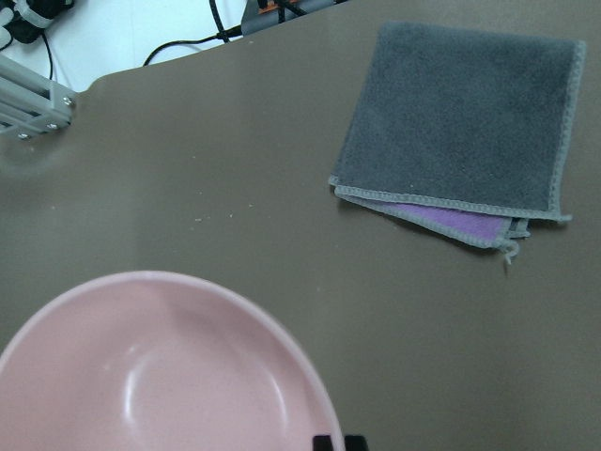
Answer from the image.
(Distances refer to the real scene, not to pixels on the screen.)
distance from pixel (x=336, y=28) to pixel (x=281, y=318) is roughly 0.21 meters
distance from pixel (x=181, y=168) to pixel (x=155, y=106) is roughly 0.06 meters
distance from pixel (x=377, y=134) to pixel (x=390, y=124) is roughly 0.01 meters
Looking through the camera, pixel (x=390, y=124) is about 0.28 meters away.
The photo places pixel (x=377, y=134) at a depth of 0.28 meters.
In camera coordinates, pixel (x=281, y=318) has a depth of 0.30 meters.
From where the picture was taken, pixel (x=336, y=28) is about 0.31 meters away.
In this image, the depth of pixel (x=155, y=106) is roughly 0.36 meters.
